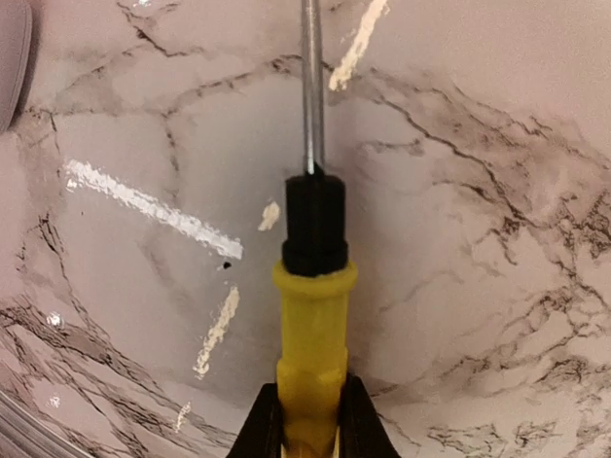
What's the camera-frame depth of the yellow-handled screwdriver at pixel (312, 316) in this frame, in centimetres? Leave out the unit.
6.9
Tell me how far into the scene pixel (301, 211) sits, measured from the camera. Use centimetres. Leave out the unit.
6.6
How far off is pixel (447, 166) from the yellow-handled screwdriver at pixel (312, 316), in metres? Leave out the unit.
0.046
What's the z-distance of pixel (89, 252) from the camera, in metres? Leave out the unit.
0.088
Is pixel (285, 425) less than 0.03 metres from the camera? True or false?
false
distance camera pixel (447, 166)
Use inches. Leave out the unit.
2.9
